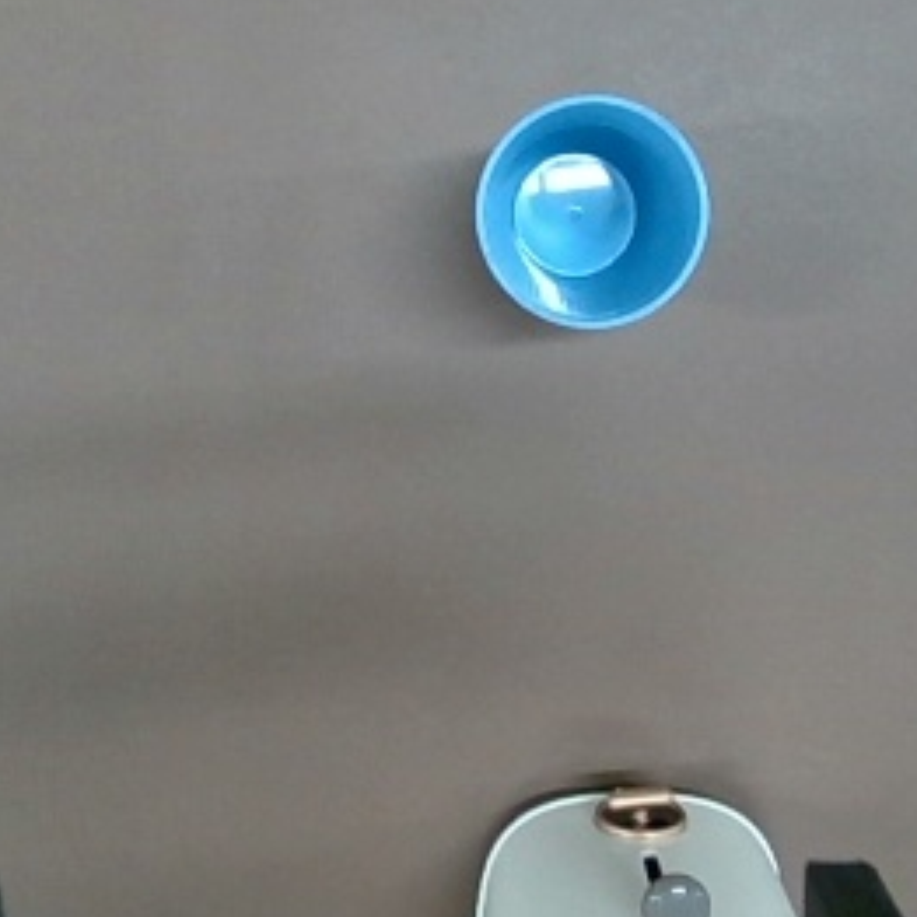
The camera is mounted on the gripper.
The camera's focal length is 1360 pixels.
**What gripper opening do I need for the blue cup, in mm?**
94

**Report the depth value at the blue cup. Give it in mm.**
585

